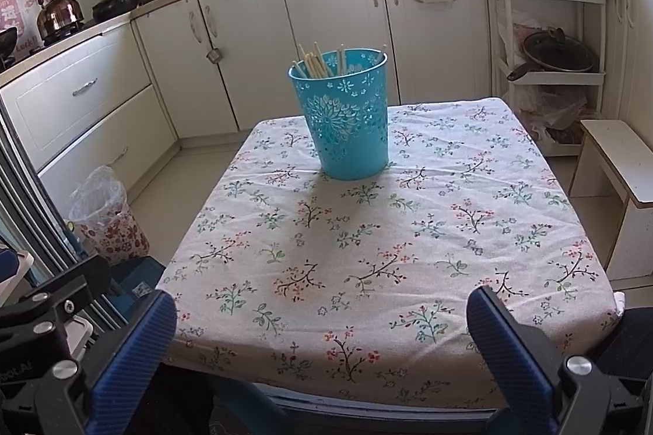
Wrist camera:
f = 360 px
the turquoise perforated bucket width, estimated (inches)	4
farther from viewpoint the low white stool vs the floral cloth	low white stool
